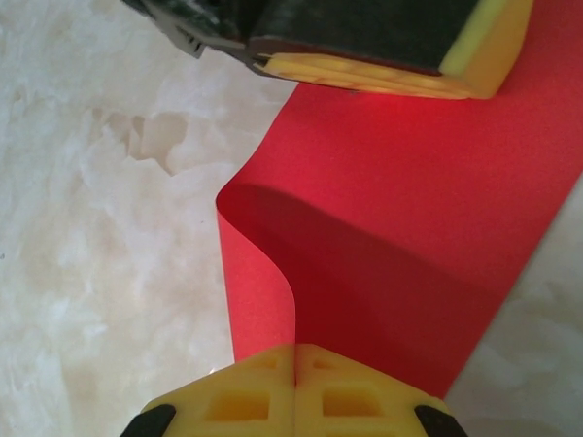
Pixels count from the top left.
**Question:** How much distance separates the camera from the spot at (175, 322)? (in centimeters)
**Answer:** From the lens, the spot at (175, 322) is about 14.6 centimeters away.

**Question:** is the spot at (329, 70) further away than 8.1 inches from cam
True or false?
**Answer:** False

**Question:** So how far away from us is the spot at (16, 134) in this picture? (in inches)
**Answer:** In camera coordinates, the spot at (16, 134) has a depth of 9.4 inches.

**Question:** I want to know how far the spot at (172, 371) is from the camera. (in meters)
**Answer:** From the viewpoint of this photo, the spot at (172, 371) is 0.142 meters away.

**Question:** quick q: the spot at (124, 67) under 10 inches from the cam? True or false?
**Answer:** True

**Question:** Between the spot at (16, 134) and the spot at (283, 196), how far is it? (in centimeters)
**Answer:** A string stretched from the spot at (283, 196) to the spot at (16, 134) would measure 20.5 centimeters.

